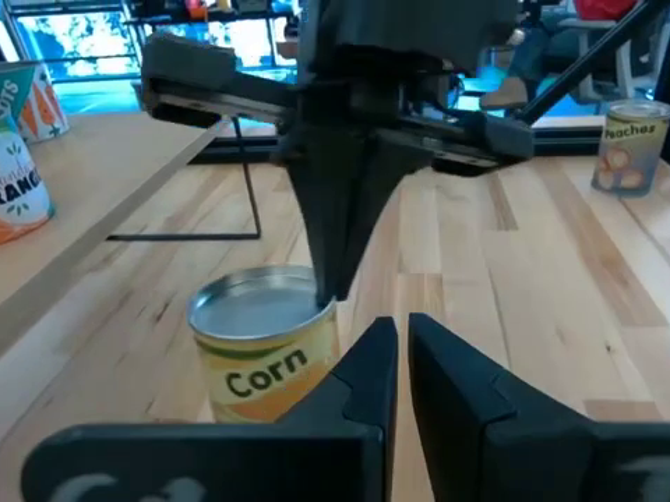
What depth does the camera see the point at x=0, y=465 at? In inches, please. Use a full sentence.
From the viewpoint of this photo, the point at x=0, y=465 is 11.9 inches away.
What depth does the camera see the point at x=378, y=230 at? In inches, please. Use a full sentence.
From the viewpoint of this photo, the point at x=378, y=230 is 20.2 inches away.
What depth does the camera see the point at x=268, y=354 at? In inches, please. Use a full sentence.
From the viewpoint of this photo, the point at x=268, y=354 is 7.2 inches away.
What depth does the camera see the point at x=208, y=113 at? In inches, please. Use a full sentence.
From the viewpoint of this photo, the point at x=208, y=113 is 7.9 inches away.
